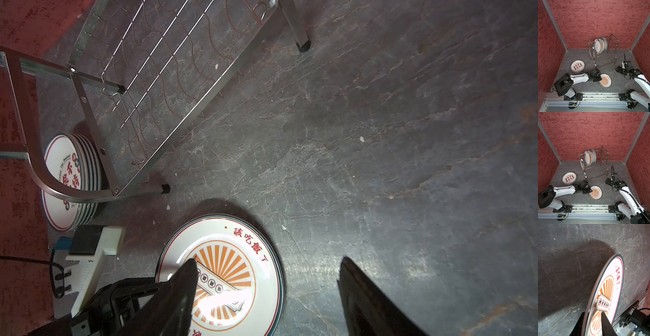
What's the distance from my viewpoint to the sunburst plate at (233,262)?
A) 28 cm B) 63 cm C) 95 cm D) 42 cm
A
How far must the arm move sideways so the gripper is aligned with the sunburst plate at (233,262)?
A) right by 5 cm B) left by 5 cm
B
